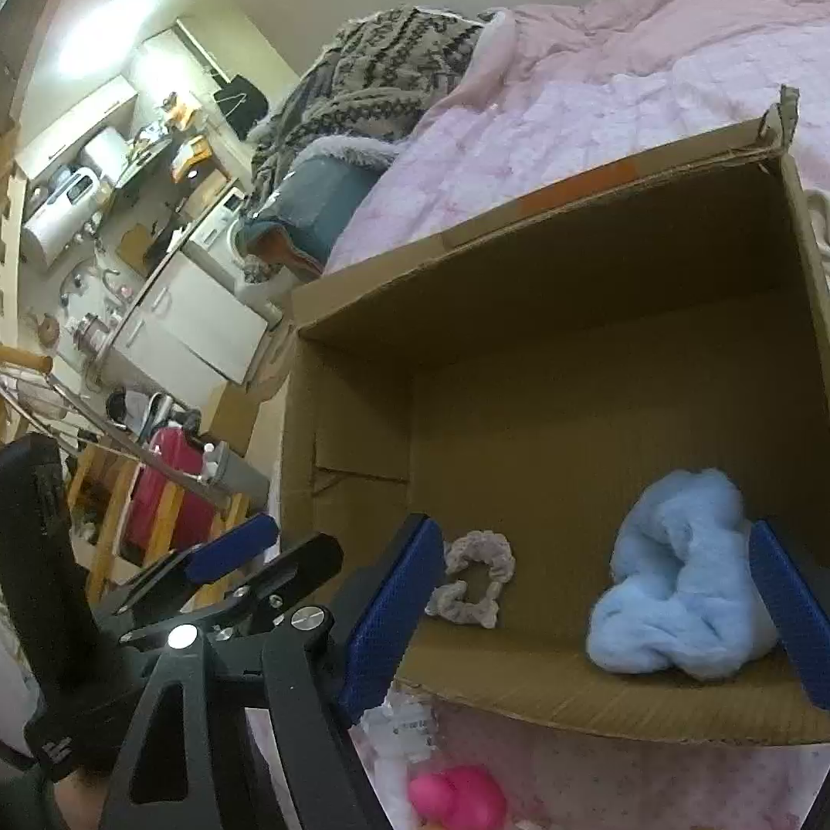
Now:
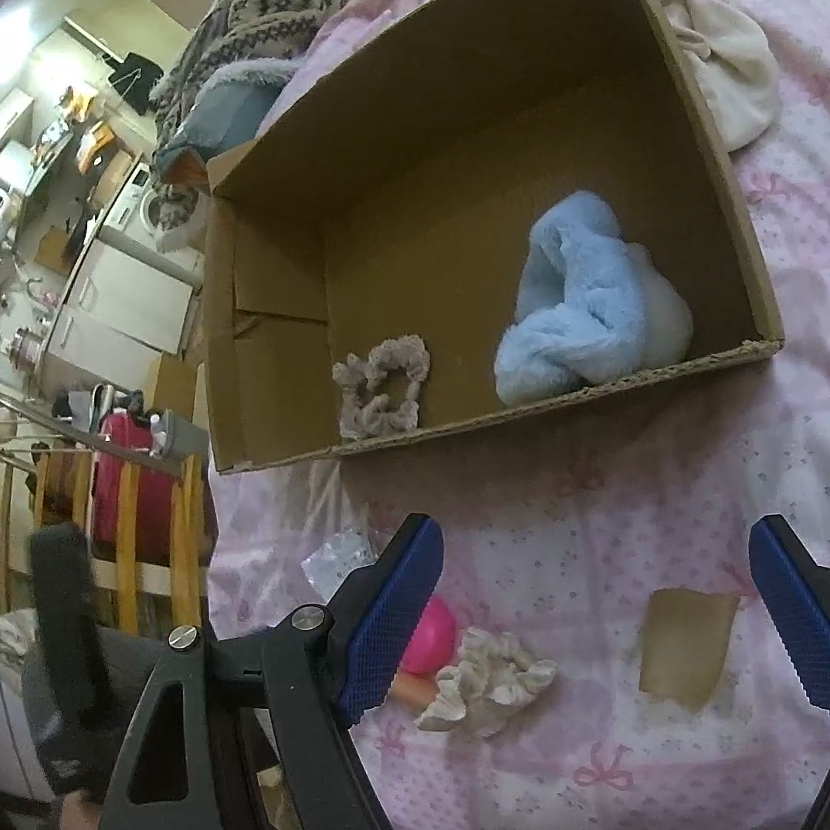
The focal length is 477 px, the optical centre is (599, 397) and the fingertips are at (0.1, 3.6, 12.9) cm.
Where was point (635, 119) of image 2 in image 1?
[763, 360]
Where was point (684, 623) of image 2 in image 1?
out of view
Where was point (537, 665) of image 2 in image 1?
out of view
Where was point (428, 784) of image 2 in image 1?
out of view
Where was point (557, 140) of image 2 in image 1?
[679, 367]
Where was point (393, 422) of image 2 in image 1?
[471, 615]
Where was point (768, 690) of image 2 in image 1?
out of view
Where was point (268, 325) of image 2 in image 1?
[347, 483]
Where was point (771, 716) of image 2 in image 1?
out of view
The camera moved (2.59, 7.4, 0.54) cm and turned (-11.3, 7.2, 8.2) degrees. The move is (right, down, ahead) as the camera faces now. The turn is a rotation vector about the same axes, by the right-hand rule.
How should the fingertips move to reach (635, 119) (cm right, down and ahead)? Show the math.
In image 1: (763, 360)
Lens distortion: too large to triangulate
Estimated depth ≈ 21.8 cm
Right of the camera ≈ 1.9 cm
Down from the camera ≈ -14.6 cm
Offset = (right, down, depth) - fingertips = (1.9, -14.6, 21.8) - (0.1, 3.6, 12.9) = (1.8, -18.2, 8.9) cm
If I closed now, would that point be between the fingertips? no
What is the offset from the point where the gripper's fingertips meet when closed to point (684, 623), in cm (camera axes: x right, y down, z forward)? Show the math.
In image 1: out of view, so can't triangulate
Estimated depth ≈ 16.2 cm
Right of the camera ≈ 3.2 cm
Down from the camera ≈ 8.4 cm
Offset = (right, down, depth) - fingertips = (3.2, 8.4, 16.2) - (0.1, 3.6, 12.9) = (3.1, 4.8, 3.3) cm
If I closed now, would that point be between the fingertips? no
